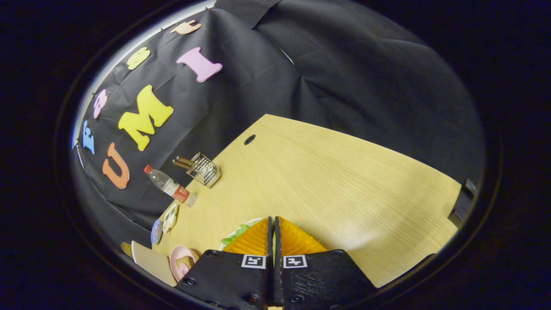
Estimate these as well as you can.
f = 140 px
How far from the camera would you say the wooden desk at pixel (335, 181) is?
The wooden desk at pixel (335, 181) sits 19.6 cm from the camera.

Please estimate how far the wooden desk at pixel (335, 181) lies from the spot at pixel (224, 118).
The direct distance between the wooden desk at pixel (335, 181) and the spot at pixel (224, 118) works out to 70.2 cm.

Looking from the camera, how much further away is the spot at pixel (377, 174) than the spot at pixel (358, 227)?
The distance from the camera to the spot at pixel (377, 174) exceeds that to the spot at pixel (358, 227) by 3.4 cm.

